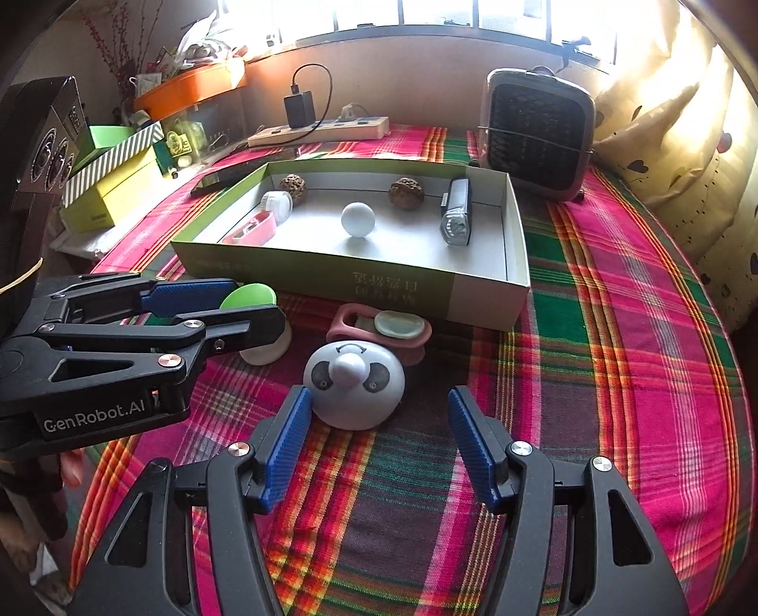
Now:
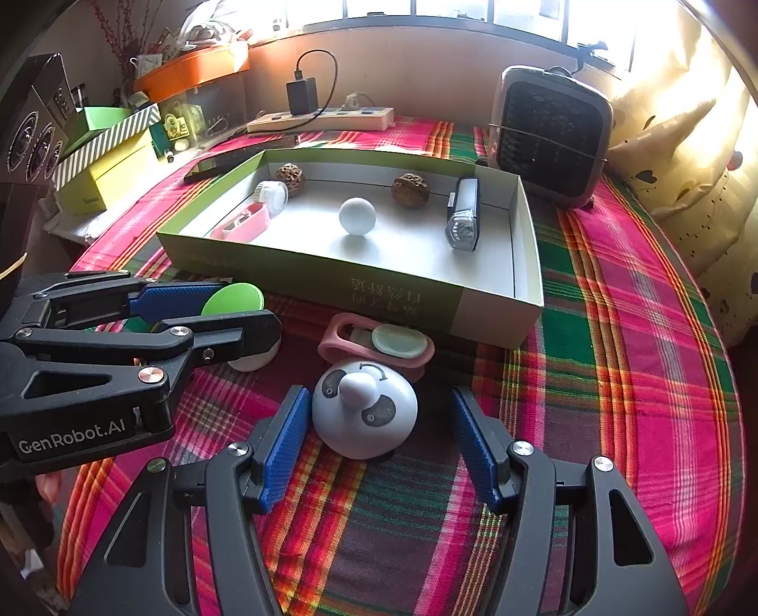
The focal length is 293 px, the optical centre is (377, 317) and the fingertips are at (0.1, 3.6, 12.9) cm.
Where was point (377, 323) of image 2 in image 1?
[379, 310]
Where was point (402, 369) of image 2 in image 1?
[402, 350]
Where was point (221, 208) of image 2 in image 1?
[230, 218]
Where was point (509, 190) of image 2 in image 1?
[500, 188]
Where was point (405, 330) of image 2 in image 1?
[404, 315]
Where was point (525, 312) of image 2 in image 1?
[514, 294]
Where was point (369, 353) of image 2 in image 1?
[372, 336]
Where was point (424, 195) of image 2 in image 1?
[419, 197]
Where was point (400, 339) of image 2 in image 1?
[399, 322]
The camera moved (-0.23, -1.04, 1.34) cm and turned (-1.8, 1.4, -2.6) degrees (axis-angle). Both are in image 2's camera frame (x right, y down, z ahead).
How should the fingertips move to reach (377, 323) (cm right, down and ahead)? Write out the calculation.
In image 1: (379, 310)
Lens distortion: small
With the camera's turn undone = (379, 310) rotated by (1.8, -1.4, 2.6) degrees = (372, 301)
Shift in y = 301 − 323 = -22 px
Pixels from centre = 301 − 317 = -16 px
Depth = (focal length × move down − pixels from centre × move ahead) ÷ shift = (293 × (-1.04) − (-16) × 1.34) ÷ (-22) = (-304.72 − (-21.44)) ÷ (-22) = -283.28 ÷ (-22) = 12.9 cm
Right of the camera = (x − centre x) × depth ÷ focal length = (377 − 377) × 12.9 ÷ 293 = 0.0 cm
Down from the camera = (y − centre y) × depth ÷ focal length = (323 − 317) × 12.9 ÷ 293 = 0.3 cm
From the fingertips = (right, down, depth) − fingertips = (0.0, 0.3, 12.9) − (0.1, 3.6, 12.9) = (-0.1, -3.3, 0.0) cm
Would the fingertips close on that exact spot? no
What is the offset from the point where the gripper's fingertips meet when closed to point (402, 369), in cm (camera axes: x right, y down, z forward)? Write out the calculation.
In image 1: (402, 350)
Lens distortion: small
With the camera's turn undone = (402, 350) rotated by (1.8, -1.4, 2.6) degrees = (393, 342)
Shift in y = 342 − 369 = -27 px
Pixels from centre = 342 − 317 = 25 px
Depth = (focal length × move down − pixels from centre × move ahead) ÷ shift = (293 × (-1.04) − 25 × 1.34) ÷ (-27) = (-304.72 − 33.5) ÷ (-27) = -338.22 ÷ (-27) = 12.5 cm
Right of the camera = (x − centre x) × depth ÷ focal length = (402 − 377) × 12.5 ÷ 293 = 1.1 cm
Down from the camera = (y − centre y) × depth ÷ focal length = (369 − 317) × 12.5 ÷ 293 = 2.2 cm
From the fingertips = (right, down, depth) − fingertips = (1.1, 2.2, 12.5) − (0.1, 3.6, 12.9) = (1.0, -1.4, -0.4) cm
Would the fingertips close on that exact spot? maybe
